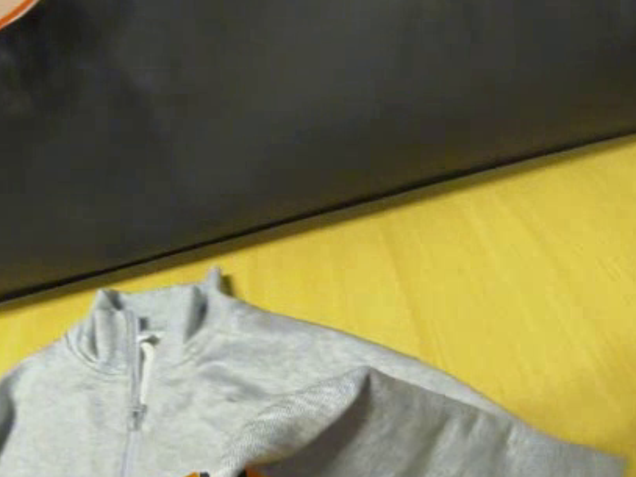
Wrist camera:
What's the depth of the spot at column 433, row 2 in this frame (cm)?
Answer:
~39.0 cm.
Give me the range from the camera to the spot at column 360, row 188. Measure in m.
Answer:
~0.508 m.
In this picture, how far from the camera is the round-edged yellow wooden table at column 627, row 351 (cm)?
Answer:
~31.1 cm.
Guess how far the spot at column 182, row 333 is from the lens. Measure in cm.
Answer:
~41.6 cm.
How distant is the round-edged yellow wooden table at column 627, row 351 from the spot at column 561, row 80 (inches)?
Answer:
~11.6 in.
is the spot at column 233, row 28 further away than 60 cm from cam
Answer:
No.
